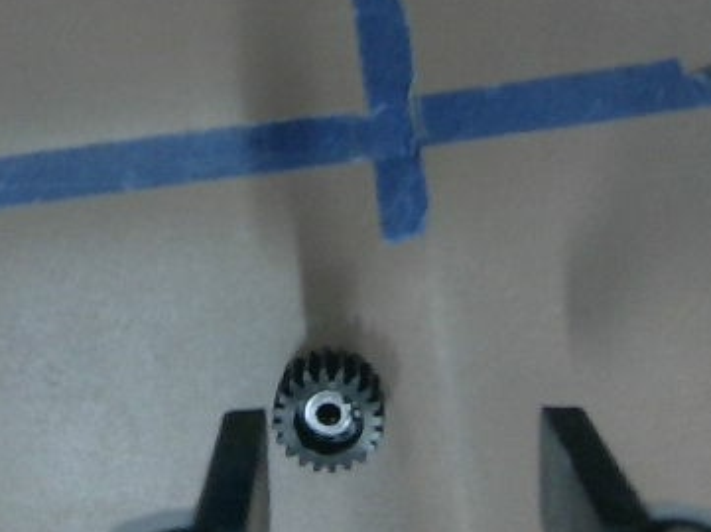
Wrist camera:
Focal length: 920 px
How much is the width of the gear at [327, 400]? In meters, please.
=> 0.021 m
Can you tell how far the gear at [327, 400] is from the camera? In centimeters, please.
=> 18.0 cm
